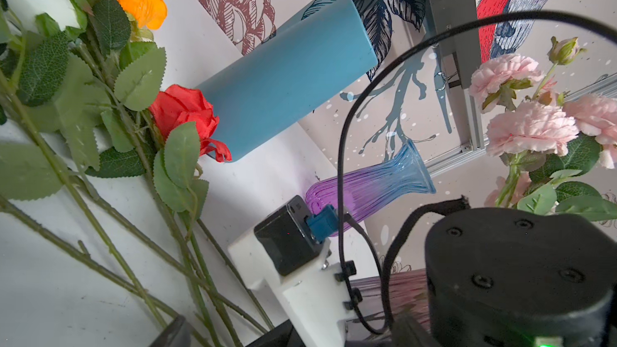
### Which horizontal direction in the camera image points from the purple-blue vase toward the pink bloom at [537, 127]: left or right? Format: JSON
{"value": "right"}

### If this were one lens of a stereo pair, which would show the smaller disparity between left and right images: the pink bloom or the purple-blue vase? Format: JSON
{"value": "the purple-blue vase"}

### Which has fewer pixel columns between it and the image's right edge: the pink bloom or the purple-blue vase? Format: JSON
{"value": "the pink bloom"}

### If a horizontal line swept down the image from its top edge, which would it touch first, the purple-blue vase or the pink bloom? Format: JSON
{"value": "the pink bloom"}

### Someone ordered these by distance from the lens, farthest first: the pink bloom, then the purple-blue vase. Is that correct or wrong? Format: JSON
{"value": "wrong"}

### Scanning the photo bottom row first and moving up, which gets encountered later, the pink bloom or the purple-blue vase? Format: JSON
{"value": "the pink bloom"}

